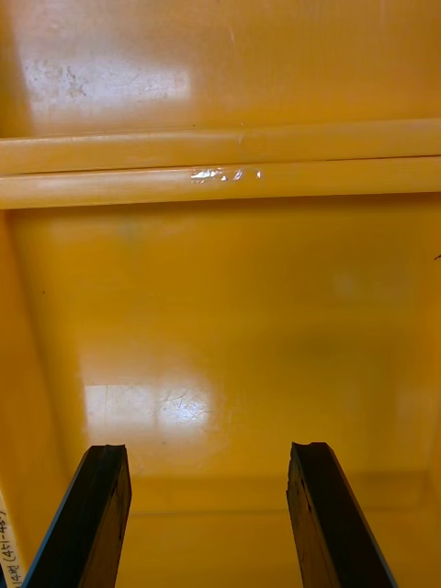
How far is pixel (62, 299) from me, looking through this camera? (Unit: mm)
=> Roughly 248 mm.
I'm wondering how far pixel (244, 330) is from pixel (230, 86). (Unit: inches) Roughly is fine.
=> About 6 in, straight-line.
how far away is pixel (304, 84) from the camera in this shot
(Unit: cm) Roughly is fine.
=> Somewhere near 20 cm.
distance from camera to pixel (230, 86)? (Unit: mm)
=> I'd say 206 mm.
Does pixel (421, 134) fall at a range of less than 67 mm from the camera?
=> No.
